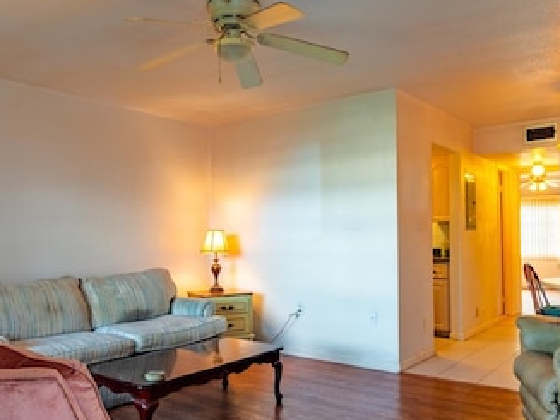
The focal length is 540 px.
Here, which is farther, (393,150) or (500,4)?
(393,150)

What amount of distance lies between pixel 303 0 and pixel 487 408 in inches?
113

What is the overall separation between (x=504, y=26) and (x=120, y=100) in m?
3.29

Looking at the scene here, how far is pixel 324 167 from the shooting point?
5.20m

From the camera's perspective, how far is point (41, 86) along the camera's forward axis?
4503mm

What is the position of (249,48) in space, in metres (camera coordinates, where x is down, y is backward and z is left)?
(-0.82, -2.78, 0.16)

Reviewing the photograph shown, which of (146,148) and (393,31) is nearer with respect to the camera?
(393,31)

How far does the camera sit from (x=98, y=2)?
2.90 meters

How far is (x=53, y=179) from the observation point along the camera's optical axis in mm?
4605

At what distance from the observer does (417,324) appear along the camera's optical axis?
16.3ft

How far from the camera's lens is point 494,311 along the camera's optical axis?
697 centimetres

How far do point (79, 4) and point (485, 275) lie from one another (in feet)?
18.4

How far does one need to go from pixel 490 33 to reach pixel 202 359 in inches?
107

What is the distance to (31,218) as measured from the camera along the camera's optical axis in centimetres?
445

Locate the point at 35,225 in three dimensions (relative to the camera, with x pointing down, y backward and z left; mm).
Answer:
(133, -4472, 2029)

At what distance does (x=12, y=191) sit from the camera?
4.34 m

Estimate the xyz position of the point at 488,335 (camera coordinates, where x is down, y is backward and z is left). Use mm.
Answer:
(1461, -6183, -2434)

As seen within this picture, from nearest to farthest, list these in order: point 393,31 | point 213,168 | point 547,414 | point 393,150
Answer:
point 547,414, point 393,31, point 393,150, point 213,168

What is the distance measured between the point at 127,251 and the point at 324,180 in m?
2.01

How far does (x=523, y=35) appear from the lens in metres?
3.36

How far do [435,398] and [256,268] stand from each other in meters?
2.43

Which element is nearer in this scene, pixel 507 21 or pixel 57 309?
pixel 507 21

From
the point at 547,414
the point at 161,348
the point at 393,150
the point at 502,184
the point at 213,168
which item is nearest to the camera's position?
the point at 547,414
